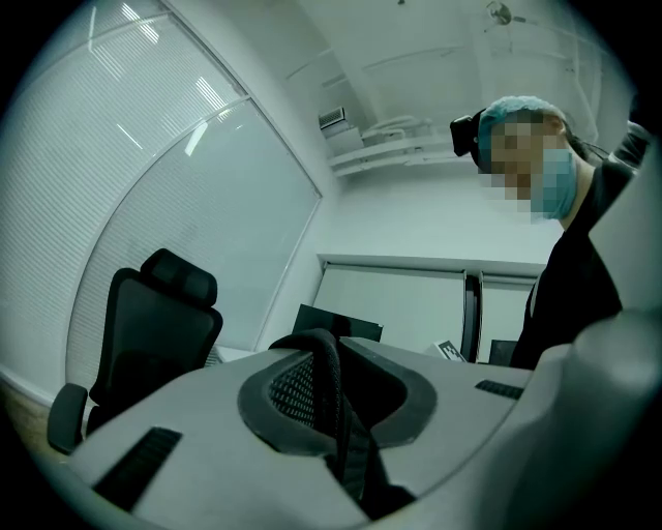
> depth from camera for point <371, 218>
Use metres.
I'd estimate 1.590 metres.
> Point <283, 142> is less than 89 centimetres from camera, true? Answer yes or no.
no
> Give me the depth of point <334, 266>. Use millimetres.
Somewhere near 1691 millimetres.
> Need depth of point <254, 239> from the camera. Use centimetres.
Roughly 107.7 centimetres from the viewpoint.
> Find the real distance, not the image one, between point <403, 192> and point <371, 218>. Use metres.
Roughly 0.519 metres.
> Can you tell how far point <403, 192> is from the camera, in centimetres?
158.6 centimetres or so.
